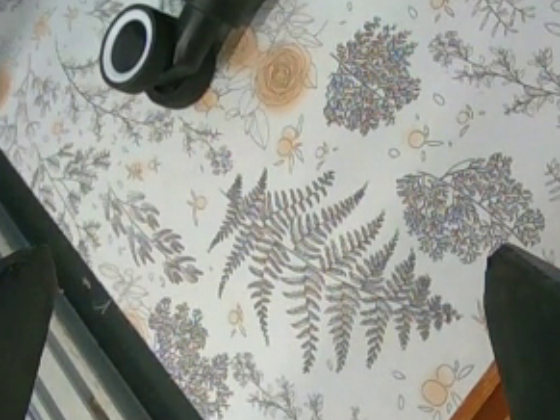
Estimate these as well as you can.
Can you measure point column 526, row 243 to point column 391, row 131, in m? 0.090 m
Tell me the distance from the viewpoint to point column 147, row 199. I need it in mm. 485 mm
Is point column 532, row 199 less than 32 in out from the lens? Yes
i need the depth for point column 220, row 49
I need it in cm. 46.2 cm
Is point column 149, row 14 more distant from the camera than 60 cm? No
